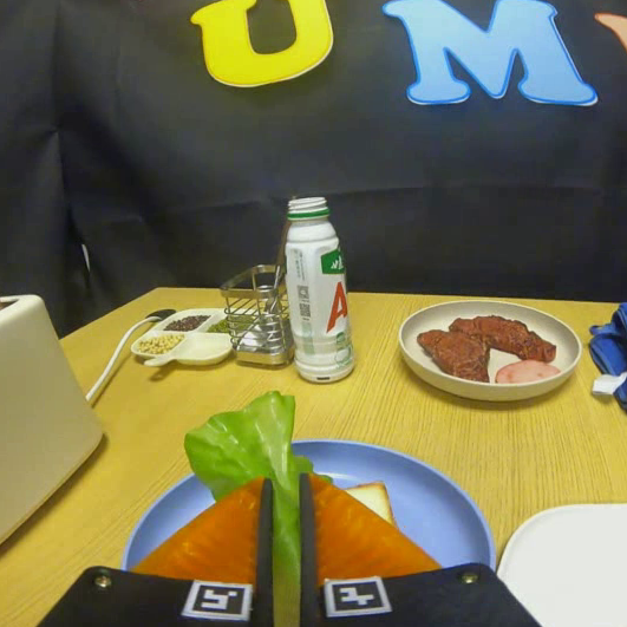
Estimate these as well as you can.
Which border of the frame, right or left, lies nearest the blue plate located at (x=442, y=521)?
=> right
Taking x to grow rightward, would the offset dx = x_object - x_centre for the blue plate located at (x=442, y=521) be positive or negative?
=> positive
